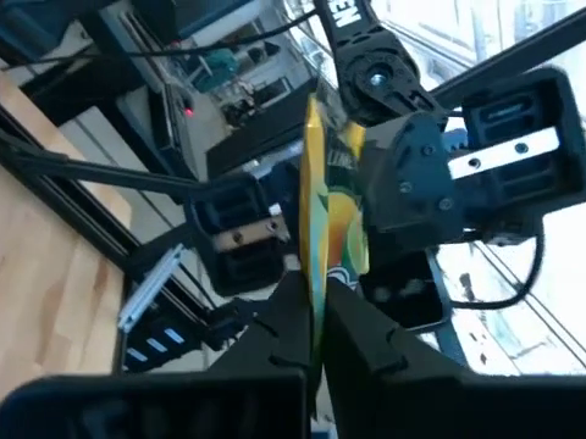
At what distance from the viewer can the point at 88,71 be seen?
2.562ft

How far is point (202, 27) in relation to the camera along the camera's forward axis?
2.643ft

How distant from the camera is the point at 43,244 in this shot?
48.3cm

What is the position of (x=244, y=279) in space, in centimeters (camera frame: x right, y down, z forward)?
(-2.7, 3.4, 21.9)

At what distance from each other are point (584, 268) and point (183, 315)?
11.058 ft

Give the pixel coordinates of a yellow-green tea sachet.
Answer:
[324,220]

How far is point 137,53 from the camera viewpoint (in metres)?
0.710

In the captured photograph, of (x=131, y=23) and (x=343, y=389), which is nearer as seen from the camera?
(x=343, y=389)

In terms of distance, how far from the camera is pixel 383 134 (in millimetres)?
170

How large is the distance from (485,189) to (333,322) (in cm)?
13.8

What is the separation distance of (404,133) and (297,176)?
0.050 metres

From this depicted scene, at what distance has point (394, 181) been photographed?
172 mm

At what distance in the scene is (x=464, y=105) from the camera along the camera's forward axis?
189 millimetres

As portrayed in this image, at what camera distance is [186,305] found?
731 mm

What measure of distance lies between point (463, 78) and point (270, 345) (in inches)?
22.01

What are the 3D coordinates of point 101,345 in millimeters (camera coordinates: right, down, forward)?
(-246, 163, 497)

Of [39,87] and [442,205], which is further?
[39,87]

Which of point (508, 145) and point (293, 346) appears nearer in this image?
point (293, 346)
